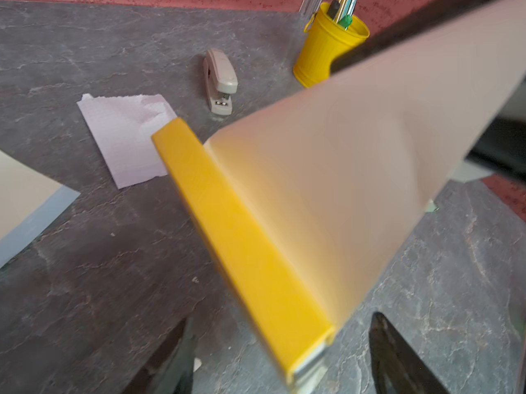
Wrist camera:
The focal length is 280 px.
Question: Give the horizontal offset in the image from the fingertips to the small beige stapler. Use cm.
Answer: left: 8.4 cm

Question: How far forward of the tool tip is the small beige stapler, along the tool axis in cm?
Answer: 31.9 cm

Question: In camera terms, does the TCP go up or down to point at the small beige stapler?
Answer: up

